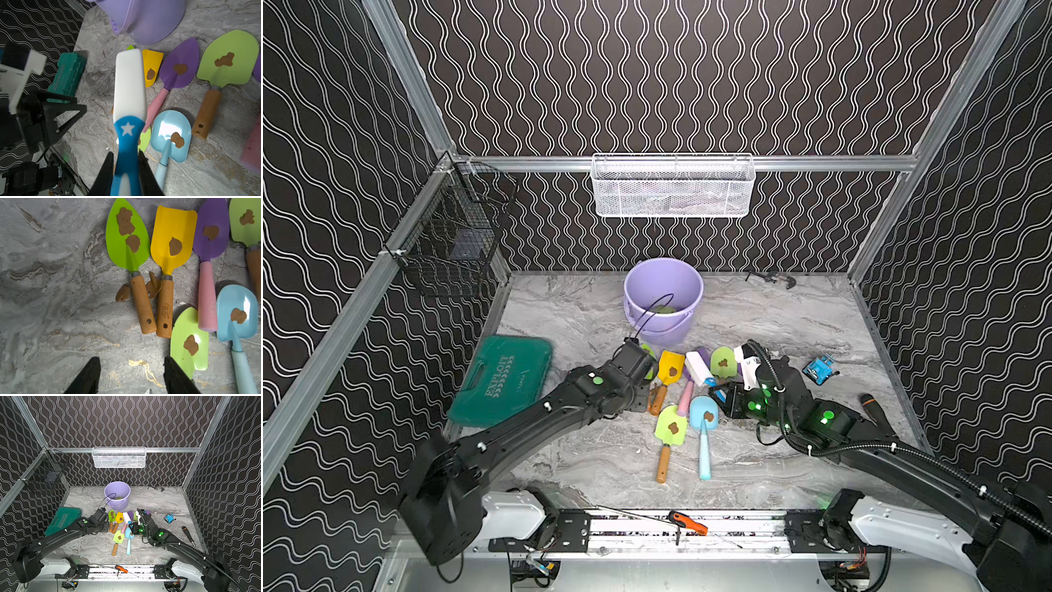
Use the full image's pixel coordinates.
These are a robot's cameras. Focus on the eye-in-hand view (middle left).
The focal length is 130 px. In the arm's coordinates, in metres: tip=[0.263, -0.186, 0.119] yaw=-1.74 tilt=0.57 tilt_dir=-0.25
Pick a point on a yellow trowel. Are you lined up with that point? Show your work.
Yellow trowel: at (172, 226)
Going straight down, the gripper lands at: (130, 334)
Gap right in the picture ≈ 0.069 m
Gap up in the picture ≈ 0.164 m
Picture right, in the arm's axes = (cos(yaw), sin(yaw)) = (cos(-1.74), sin(-1.74)) = (-0.168, -0.986)
Picture up, in the arm's axes = (-sin(yaw), cos(yaw)) = (0.986, -0.168)
Move = gap right × picture right + gap up × picture up = 0.069 × (-0.168, -0.986) + 0.164 × (0.986, -0.168) = (0.150, -0.096) m
Goal = tip + move = (0.263, -0.186) + (0.150, -0.096) = (0.413, -0.282) m
Distance to move = √(0.150² + (-0.096)²) = 0.178 m
Lined up (within 0.02 m)? 0.178 ≥ 0.02, so no
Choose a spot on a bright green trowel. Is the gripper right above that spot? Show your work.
Bright green trowel: at (127, 246)
Going straight down, the gripper lands at: (130, 334)
Gap right in the picture ≈ -0.004 m
Gap up in the picture ≈ 0.136 m
Picture right, in the arm's axes = (cos(yaw), sin(yaw)) = (cos(-1.74), sin(-1.74)) = (-0.168, -0.986)
Picture up, in the arm's axes = (-sin(yaw), cos(yaw)) = (0.986, -0.168)
Move = gap right × picture right + gap up × picture up = -0.004 × (-0.168, -0.986) + 0.136 × (0.986, -0.168) = (0.135, -0.019) m
Goal = tip + move = (0.263, -0.186) + (0.135, -0.019) = (0.398, -0.205) m
Distance to move = √(0.135² + (-0.019)²) = 0.136 m
Lined up (within 0.02 m)? 0.136 ≥ 0.02, so no
